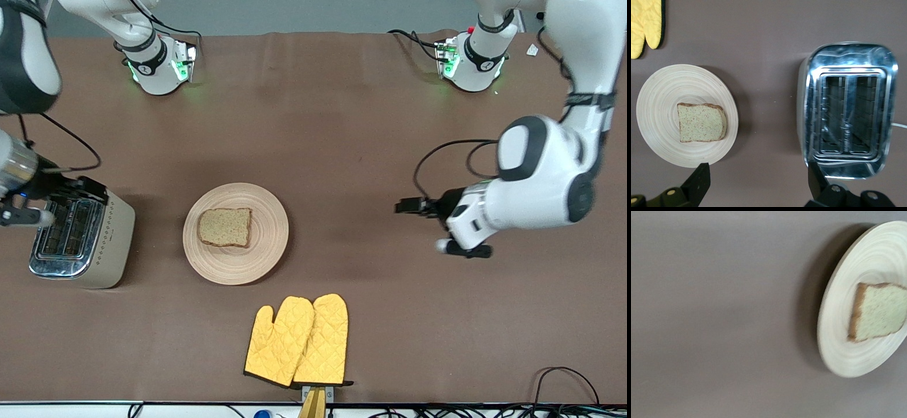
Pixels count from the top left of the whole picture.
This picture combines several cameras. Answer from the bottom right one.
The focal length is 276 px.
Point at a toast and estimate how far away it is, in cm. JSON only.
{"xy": [879, 311], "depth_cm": 53.8}
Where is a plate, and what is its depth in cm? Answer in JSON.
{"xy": [882, 254], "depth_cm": 49.9}
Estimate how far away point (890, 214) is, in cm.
50.6
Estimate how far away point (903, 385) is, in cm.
78.2
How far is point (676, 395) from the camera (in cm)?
41.7
